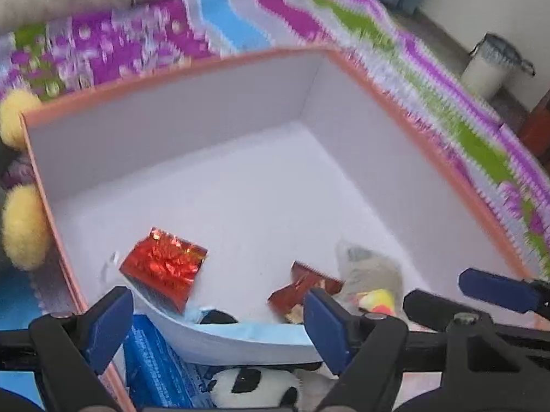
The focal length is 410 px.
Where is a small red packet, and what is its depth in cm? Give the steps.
Pixel: (166, 262)
Edge pixels: (130, 252), (194, 281)
Size in the image = √((194 - 130)² + (281 - 252)²) = 70 px
Physical size ≈ 5.6 cm
Distance from the camera = focal length · physical size / size in the image = 410 · 5.6 / 70 = 32.8 cm
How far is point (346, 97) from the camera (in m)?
0.39
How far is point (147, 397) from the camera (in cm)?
23.8
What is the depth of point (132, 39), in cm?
49.4
